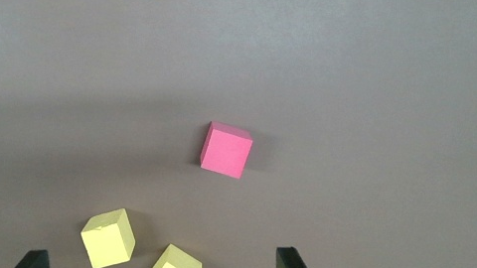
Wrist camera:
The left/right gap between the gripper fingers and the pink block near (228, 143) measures 2.7 inches to the right.
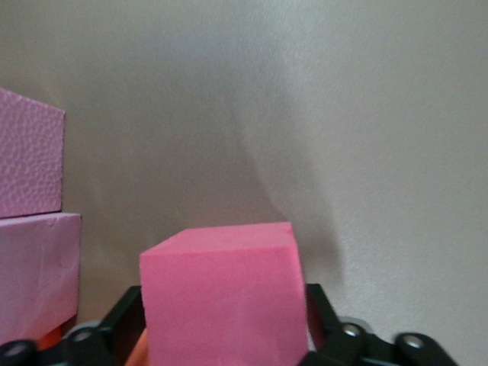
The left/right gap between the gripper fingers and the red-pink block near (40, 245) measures 3.5 inches to the left.
